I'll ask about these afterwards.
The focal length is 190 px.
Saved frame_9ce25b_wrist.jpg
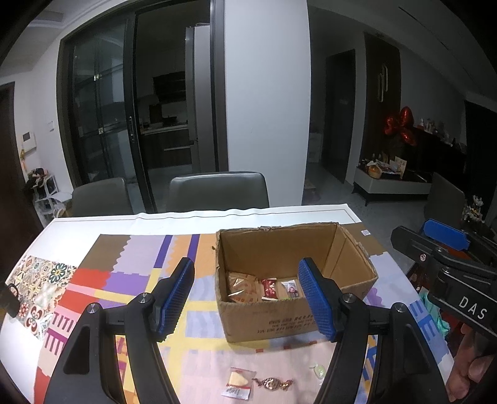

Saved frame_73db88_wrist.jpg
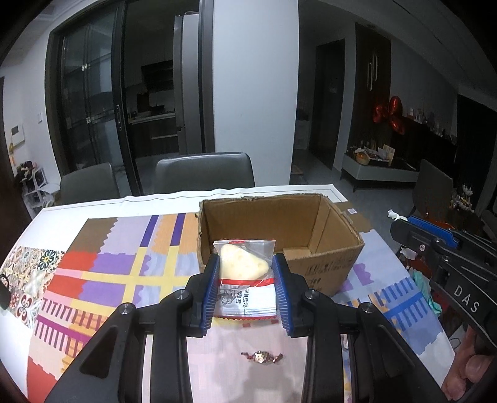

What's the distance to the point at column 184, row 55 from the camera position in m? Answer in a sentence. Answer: From where the picture was taken, the point at column 184, row 55 is about 1.031 metres away.
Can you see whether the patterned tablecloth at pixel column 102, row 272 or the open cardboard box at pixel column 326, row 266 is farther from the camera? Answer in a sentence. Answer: Given the patterned tablecloth at pixel column 102, row 272 and the open cardboard box at pixel column 326, row 266, the farther one from the lens is the patterned tablecloth.
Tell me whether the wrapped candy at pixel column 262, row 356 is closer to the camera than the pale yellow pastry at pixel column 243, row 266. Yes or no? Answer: No
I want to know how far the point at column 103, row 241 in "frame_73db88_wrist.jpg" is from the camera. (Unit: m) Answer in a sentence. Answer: The camera sees the point at column 103, row 241 in "frame_73db88_wrist.jpg" at a depth of 0.437 metres.
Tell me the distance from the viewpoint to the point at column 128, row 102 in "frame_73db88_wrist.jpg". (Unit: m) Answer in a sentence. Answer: Along the camera's viewing axis, the point at column 128, row 102 in "frame_73db88_wrist.jpg" is 2.702 metres out.
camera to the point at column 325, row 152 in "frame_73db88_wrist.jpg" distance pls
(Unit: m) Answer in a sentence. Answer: The distance from the camera to the point at column 325, row 152 in "frame_73db88_wrist.jpg" is 2.857 metres.
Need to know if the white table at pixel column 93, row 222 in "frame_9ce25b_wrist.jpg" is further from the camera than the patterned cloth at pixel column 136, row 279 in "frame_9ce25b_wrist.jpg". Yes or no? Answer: Yes
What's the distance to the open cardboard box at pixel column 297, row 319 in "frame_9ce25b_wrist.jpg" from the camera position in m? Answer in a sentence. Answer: The camera sees the open cardboard box at pixel column 297, row 319 in "frame_9ce25b_wrist.jpg" at a depth of 0.243 metres.
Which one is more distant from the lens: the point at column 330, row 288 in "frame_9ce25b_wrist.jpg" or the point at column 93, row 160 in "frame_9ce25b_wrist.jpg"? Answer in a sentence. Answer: As for the point at column 330, row 288 in "frame_9ce25b_wrist.jpg" and the point at column 93, row 160 in "frame_9ce25b_wrist.jpg", the farther away is the point at column 93, row 160 in "frame_9ce25b_wrist.jpg".
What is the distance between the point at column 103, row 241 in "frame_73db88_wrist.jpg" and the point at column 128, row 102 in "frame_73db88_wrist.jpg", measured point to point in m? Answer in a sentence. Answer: The vector from the point at column 103, row 241 in "frame_73db88_wrist.jpg" to the point at column 128, row 102 in "frame_73db88_wrist.jpg" has a length of 3.615 metres.
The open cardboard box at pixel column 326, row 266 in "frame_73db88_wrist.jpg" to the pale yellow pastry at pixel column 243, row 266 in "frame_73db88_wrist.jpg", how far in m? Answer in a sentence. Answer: The actual distance between the open cardboard box at pixel column 326, row 266 in "frame_73db88_wrist.jpg" and the pale yellow pastry at pixel column 243, row 266 in "frame_73db88_wrist.jpg" is close to 0.175 metres.
